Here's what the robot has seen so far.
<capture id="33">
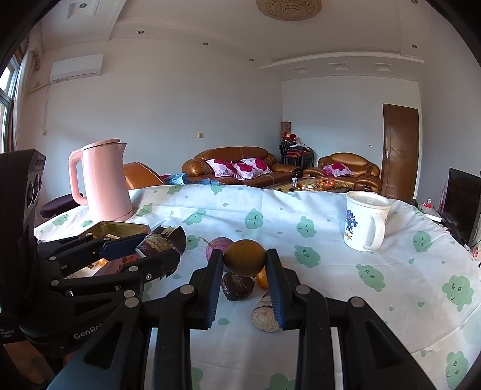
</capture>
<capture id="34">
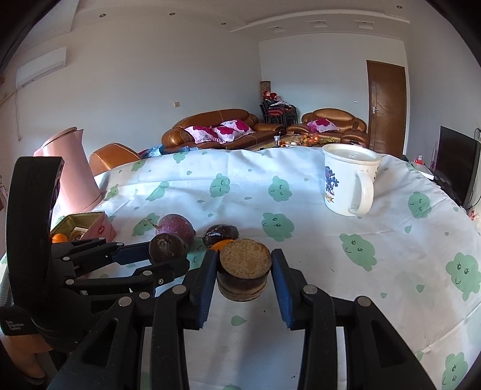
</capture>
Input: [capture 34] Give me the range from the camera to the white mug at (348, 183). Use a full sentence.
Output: The estimated depth of the white mug at (348, 183) from the camera is 0.23 m.
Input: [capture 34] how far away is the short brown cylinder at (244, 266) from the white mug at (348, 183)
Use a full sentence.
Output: Going straight from the white mug at (348, 183) to the short brown cylinder at (244, 266) covers 0.20 m.
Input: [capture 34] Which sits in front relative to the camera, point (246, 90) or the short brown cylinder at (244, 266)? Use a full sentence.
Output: Out of point (246, 90) and the short brown cylinder at (244, 266), closest to the camera is the short brown cylinder at (244, 266).
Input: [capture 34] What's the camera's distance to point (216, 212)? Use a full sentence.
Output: The distance between the lens and point (216, 212) is 0.30 m.
